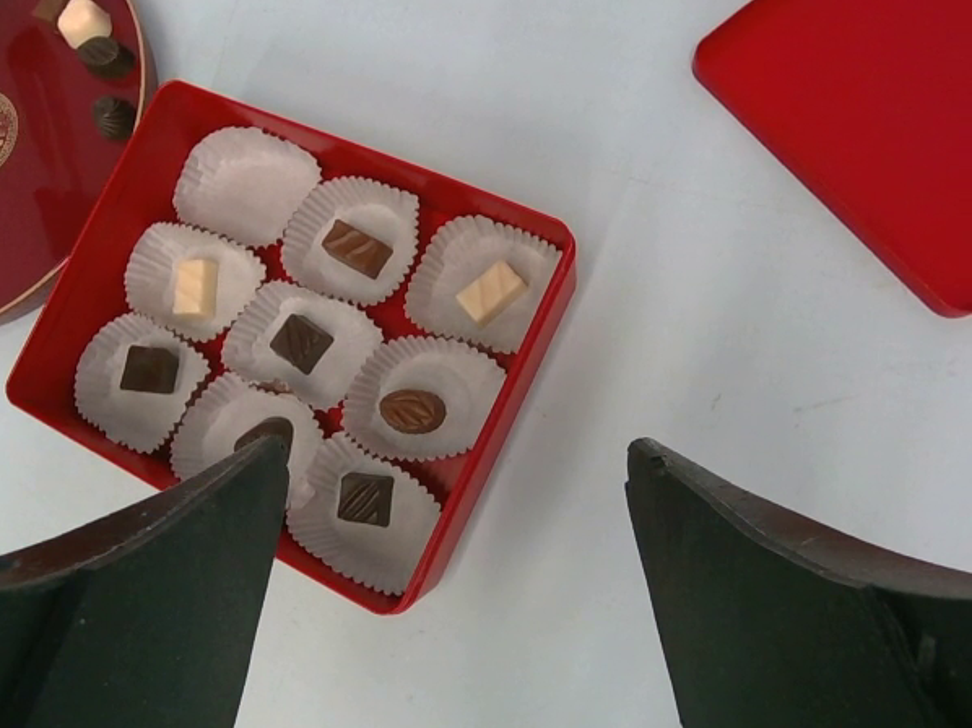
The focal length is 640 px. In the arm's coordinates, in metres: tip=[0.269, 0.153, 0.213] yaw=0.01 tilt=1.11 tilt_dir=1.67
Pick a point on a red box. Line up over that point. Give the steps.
Red box: pixel (186, 112)
Spot straight below the gripper: (529, 486)
Error right in the image ≈ -0.184 m
Error up in the image ≈ 0.211 m
Image right, in the arm's axes = (cos(yaw), sin(yaw)) = (cos(0.01), sin(0.01)) = (1.000, 0.010)
Image up, in the arm's axes = (-sin(yaw), cos(yaw)) = (-0.010, 1.000)
Move = error right * image right + error up * image up = -0.184 * (1.000, 0.010) + 0.211 * (-0.010, 1.000) = (-0.186, 0.209) m
Goal = tip + move = (0.269, 0.153) + (-0.186, 0.209) = (0.083, 0.362) m
Distance to move = sqrt((-0.186)^2 + 0.209^2) = 0.280 m
Lined up before the move (within 0.02 m)? 0.280 >= 0.02, so no
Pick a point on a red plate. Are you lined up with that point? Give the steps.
Red plate: pixel (20, 174)
Spot straight below the gripper: (529, 486)
Error right in the image ≈ -0.336 m
Error up in the image ≈ 0.212 m
Image right, in the arm's axes = (cos(yaw), sin(yaw)) = (cos(0.01), sin(0.01)) = (1.000, 0.010)
Image up, in the arm's axes = (-sin(yaw), cos(yaw)) = (-0.010, 1.000)
Move = error right * image right + error up * image up = -0.336 * (1.000, 0.010) + 0.212 * (-0.010, 1.000) = (-0.338, 0.209) m
Goal = tip + move = (0.269, 0.153) + (-0.338, 0.209) = (-0.069, 0.362) m
Distance to move = sqrt((-0.338)^2 + 0.209^2) = 0.397 m
Lined up (within 0.02 m)? 0.397 >= 0.02, so no
